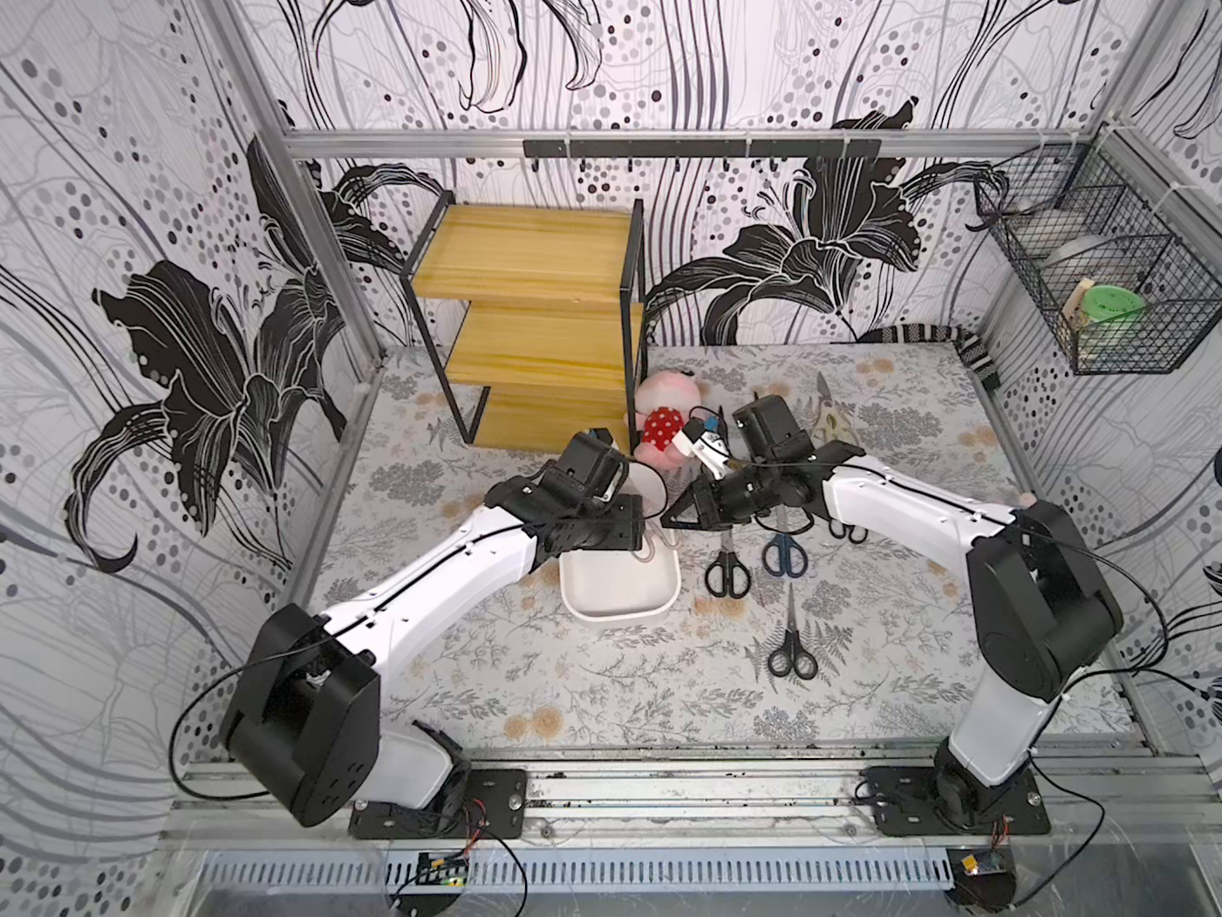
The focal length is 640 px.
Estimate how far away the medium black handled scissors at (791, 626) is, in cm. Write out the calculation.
True span ≈ 12.1 cm
Opposite edges: (791, 582), (791, 671)
Span in the image = 671 - 582 = 89 px
Depth = focal length · true span / span in the image = 640 · 12.1 / 89 = 87.0 cm
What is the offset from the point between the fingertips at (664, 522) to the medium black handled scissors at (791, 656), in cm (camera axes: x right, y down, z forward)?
17.2, 18.2, 0.6
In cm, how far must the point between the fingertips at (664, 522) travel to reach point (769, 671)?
24.4
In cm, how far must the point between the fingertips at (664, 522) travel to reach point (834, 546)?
29.2
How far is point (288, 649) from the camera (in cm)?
42.6
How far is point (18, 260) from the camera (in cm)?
56.1
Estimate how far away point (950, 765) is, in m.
0.665
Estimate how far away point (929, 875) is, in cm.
70.8
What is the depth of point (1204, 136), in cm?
77.7
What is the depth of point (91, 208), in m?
0.633
